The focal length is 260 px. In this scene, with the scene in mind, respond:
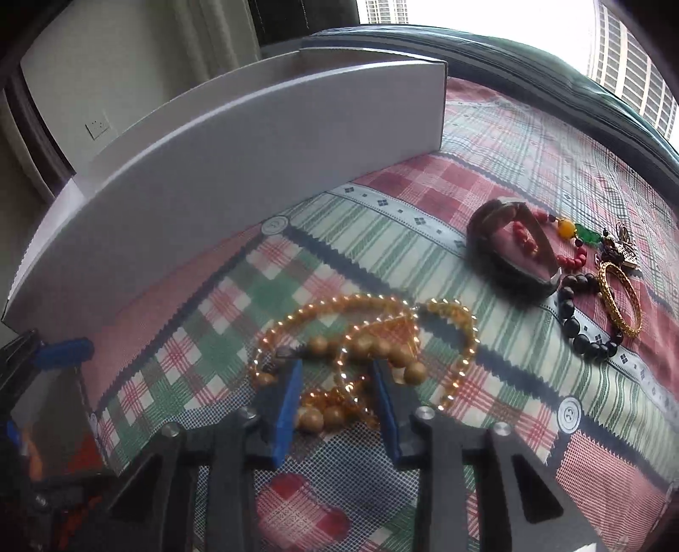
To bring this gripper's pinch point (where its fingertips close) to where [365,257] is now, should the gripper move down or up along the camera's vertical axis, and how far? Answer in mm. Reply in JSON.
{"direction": "up", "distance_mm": 59}

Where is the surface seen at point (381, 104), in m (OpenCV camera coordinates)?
(0.037, -0.147, 0.162)

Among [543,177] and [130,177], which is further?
[543,177]

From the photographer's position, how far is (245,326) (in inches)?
6.08

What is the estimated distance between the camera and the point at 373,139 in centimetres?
18.8

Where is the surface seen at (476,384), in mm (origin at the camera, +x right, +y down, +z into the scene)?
(75, 48, 116)

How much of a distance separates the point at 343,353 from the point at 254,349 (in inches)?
2.17

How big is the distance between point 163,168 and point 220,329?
0.366 ft

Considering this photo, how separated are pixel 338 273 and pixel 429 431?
0.373 ft

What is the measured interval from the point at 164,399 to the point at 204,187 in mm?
144

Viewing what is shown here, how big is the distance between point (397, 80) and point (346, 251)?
0.144 metres

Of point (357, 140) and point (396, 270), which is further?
point (357, 140)

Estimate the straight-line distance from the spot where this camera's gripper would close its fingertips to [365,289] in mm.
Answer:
50

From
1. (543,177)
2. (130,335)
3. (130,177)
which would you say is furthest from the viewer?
(543,177)

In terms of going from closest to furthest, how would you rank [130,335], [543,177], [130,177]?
1. [130,177]
2. [130,335]
3. [543,177]

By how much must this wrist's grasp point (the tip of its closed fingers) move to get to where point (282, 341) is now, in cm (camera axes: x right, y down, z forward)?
(-3.1, -0.9, 1.8)

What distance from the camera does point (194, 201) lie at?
0.512ft

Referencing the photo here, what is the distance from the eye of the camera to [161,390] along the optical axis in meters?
0.135

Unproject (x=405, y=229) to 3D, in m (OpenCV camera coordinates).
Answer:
(0.049, -0.044, 0.175)

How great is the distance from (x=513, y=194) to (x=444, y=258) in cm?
11.4

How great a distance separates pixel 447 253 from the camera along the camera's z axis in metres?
0.160

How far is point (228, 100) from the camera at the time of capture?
0.318m

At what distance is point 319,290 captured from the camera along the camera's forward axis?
16.0cm

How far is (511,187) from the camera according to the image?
0.188 metres

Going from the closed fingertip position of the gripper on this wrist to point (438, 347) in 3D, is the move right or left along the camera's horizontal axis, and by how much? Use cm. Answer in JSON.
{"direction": "right", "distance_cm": 5.5}

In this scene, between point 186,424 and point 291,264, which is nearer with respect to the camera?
point 186,424

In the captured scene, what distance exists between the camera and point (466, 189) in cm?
19.0
